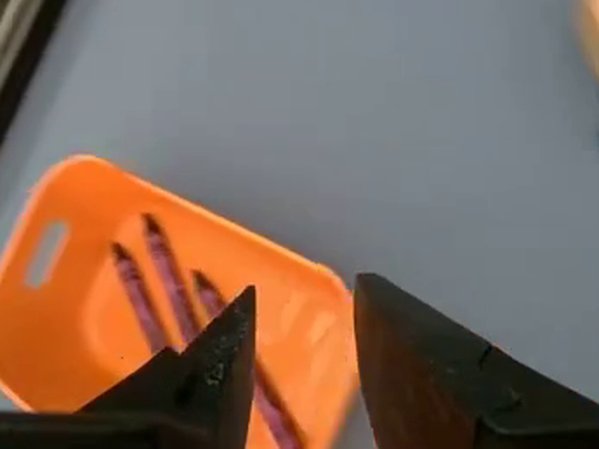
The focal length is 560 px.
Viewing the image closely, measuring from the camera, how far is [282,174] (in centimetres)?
26.6

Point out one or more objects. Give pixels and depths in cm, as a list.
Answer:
- orange tray [54, 295]: 25.8 cm

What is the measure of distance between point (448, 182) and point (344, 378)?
9.2 centimetres

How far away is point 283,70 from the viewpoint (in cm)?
27.5

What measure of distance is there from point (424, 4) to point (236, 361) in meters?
0.228

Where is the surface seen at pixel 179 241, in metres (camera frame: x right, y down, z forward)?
(-0.059, 0.008, 0.271)

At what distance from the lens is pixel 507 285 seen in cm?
22.9

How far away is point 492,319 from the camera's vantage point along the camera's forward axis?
0.228m

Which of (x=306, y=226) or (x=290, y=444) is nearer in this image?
(x=290, y=444)

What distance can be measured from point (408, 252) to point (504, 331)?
0.047 metres

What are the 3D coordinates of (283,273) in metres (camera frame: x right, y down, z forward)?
(-0.008, 0.021, 0.251)

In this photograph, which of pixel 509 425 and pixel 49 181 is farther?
pixel 49 181

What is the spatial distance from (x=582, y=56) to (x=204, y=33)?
17.7 centimetres

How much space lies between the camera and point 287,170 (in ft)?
0.871

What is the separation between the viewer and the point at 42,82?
324 mm

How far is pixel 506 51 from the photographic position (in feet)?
0.798

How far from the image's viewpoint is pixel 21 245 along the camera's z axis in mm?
236

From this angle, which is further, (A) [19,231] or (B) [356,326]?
(A) [19,231]
